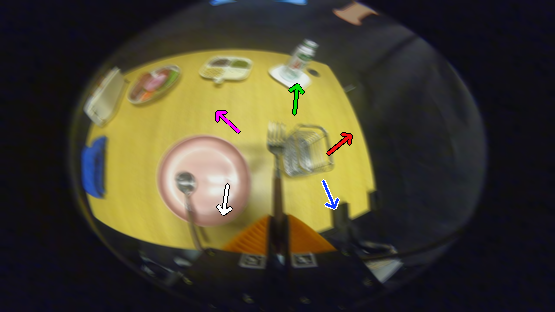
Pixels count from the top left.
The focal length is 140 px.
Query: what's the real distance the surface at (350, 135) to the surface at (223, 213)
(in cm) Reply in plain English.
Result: The vector from the surface at (350, 135) to the surface at (223, 213) has a length of 47.8 cm.
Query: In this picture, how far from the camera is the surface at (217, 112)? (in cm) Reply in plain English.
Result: The distance between the lens and the surface at (217, 112) is 31.6 cm.
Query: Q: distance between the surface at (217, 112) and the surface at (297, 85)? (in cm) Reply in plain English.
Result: The estimated distance from the surface at (297, 85) to the surface at (217, 112) is 30.5 cm.
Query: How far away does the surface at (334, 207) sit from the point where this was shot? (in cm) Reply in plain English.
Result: The surface at (334, 207) is at a depth of 34.1 cm.
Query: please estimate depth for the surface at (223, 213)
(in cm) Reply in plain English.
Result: The distance from the camera to the surface at (223, 213) is 24.9 cm.
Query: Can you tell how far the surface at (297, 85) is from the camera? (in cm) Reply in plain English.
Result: The camera is separated from the surface at (297, 85) by 43.5 cm.
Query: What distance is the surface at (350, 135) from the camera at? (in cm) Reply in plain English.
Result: The camera is separated from the surface at (350, 135) by 45.3 cm.
